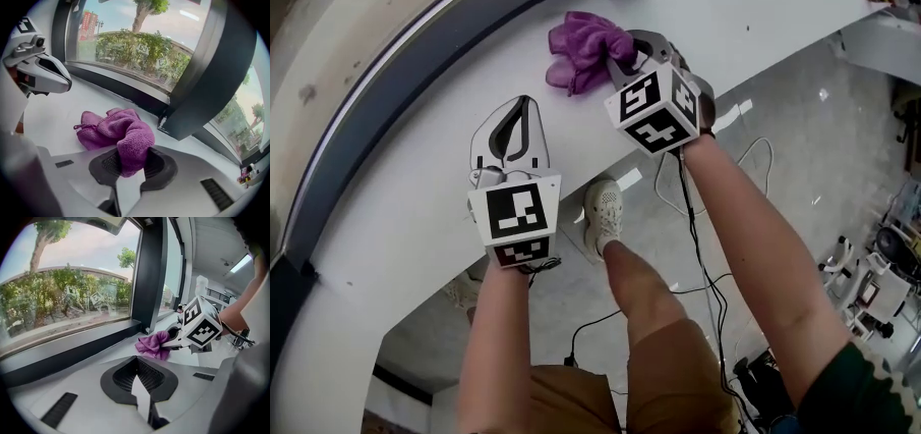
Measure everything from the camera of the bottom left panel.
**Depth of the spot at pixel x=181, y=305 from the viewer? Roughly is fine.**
~148 cm.

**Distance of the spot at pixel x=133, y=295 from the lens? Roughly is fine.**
~30 cm.

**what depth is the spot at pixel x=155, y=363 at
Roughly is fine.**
~8 cm.

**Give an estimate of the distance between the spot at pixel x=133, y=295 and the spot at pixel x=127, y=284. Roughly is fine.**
~6 cm.

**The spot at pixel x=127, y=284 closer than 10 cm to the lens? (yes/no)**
No.

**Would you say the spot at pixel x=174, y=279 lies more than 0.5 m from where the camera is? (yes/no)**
Yes.

